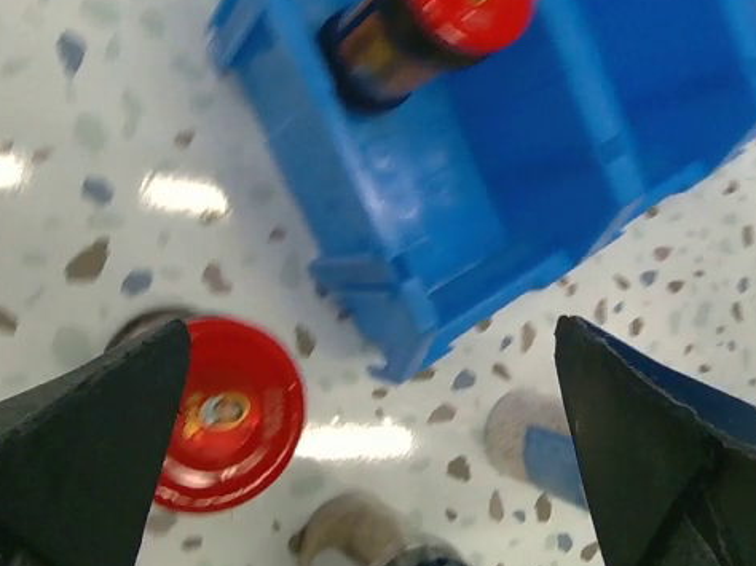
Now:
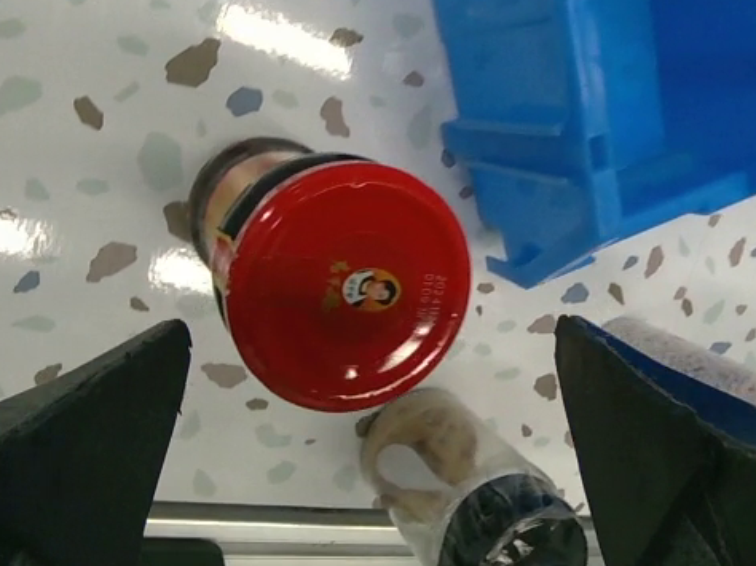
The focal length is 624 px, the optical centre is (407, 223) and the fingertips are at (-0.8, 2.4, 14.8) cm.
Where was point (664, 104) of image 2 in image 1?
[495, 208]
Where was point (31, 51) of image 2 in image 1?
out of view
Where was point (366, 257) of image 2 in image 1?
[214, 387]
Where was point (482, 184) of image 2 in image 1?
[354, 306]
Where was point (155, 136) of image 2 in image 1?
[64, 327]
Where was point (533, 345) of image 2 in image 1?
[436, 435]
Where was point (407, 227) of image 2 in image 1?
[242, 357]
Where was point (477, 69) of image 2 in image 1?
[331, 213]
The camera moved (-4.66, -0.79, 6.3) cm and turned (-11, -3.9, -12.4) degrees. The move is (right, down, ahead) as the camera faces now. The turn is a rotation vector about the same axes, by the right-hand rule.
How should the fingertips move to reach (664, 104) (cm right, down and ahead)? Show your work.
Match in image 1: (495, 208)
Lens distortion: small
Corrected for the turn = (495, 208) rotated by (11, 3.9, 12.4) degrees = (555, 111)
Parallax in x = 555 - 664 = -109 px
Pixels from centre = 555 - 407 = 148 px
Depth = (focal length · move right - pixels from centre · move ahead) / parallax = (624 · (-4.66) - 148 · 6.3) / (-109) = (-2907.84 - 932.4) / (-109) = -3840.24 / (-109) = 35.2 cm
Right of the camera = (x - centre x) · depth / focal length = (664 - 407) · 35.2 / 624 = 14.5 cm
Down from the camera = (y - centre y) · depth / focal length = (104 - 223) · 35.2 / 624 = -6.7 cm
From the fingertips = (right, down, depth) - fingertips = (14.5, -6.7, 35.2) - (-0.8, 2.4, 14.8) = (15.3, -9.1, 20.4) cm
Between the fingers? no
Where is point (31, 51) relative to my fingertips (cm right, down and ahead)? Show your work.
Match in image 1: out of view, so can't triangulate
Estimated depth ≈ 23.4 cm
Right of the camera ≈ -14.3 cm
Down from the camera ≈ -6.5 cm
From the fingertips = (right, down, depth) - fingertips = (-14.3, -6.5, 23.4) - (-0.8, 2.4, 14.8) = (-13.5, -8.9, 8.6) cm
Between the fingers? no
